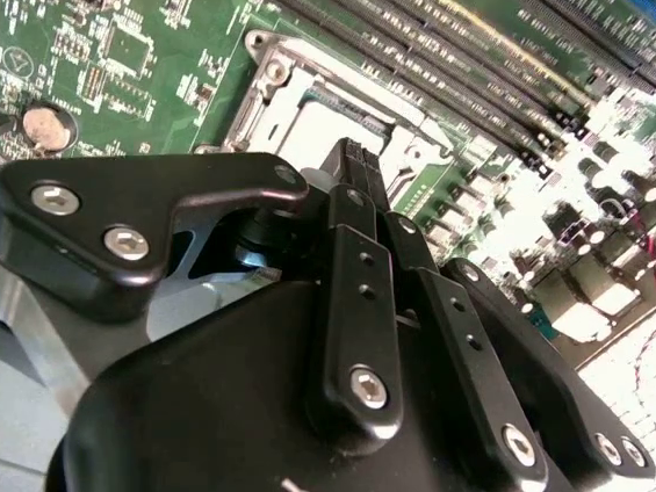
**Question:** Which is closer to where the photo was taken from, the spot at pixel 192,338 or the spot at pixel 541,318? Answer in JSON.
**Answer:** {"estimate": "spot at pixel 192,338"}

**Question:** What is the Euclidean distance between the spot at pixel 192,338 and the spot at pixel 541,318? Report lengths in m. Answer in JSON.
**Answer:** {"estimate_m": 0.241}

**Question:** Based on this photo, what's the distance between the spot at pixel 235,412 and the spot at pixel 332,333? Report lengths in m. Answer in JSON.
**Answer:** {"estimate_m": 0.020}

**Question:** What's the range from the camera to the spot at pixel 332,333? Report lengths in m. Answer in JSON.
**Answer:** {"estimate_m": 0.075}

